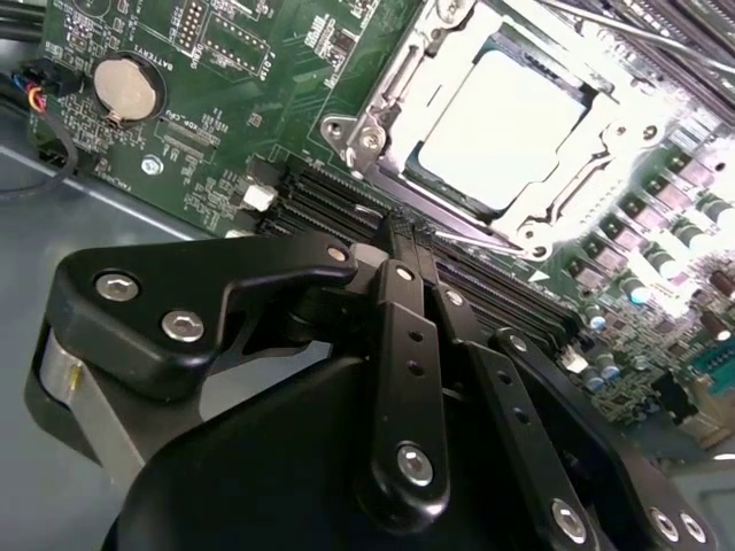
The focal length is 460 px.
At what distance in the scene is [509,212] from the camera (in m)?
0.167

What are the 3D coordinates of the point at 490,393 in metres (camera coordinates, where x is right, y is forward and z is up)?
(0.024, 0.086, -0.023)

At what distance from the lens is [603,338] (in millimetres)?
207

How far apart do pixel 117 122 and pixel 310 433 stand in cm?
13.6

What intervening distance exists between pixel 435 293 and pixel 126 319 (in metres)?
0.077

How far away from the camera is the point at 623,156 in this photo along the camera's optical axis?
6.31 inches

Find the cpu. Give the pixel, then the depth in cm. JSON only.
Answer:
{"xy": [500, 126], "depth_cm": 14.9}

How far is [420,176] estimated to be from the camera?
0.164 m

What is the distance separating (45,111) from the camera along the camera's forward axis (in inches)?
5.51

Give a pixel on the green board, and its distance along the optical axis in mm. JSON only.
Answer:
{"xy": [230, 57], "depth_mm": 148}

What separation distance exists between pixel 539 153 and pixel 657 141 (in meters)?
0.043

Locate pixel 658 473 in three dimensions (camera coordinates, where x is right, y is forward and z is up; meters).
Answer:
(0.058, 0.089, -0.040)

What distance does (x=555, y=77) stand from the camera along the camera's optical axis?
0.144m

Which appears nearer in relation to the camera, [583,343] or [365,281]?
[365,281]

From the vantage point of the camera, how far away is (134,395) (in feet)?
0.227

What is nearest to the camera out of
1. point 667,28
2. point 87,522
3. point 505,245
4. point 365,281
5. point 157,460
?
point 157,460

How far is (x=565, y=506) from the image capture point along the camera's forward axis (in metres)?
0.066

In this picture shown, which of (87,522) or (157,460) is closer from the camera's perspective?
(157,460)

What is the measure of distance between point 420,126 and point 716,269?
13.9 cm

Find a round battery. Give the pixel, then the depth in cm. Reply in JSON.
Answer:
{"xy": [124, 90], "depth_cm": 14.9}

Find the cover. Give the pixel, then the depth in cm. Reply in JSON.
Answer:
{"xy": [428, 90], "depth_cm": 14.5}
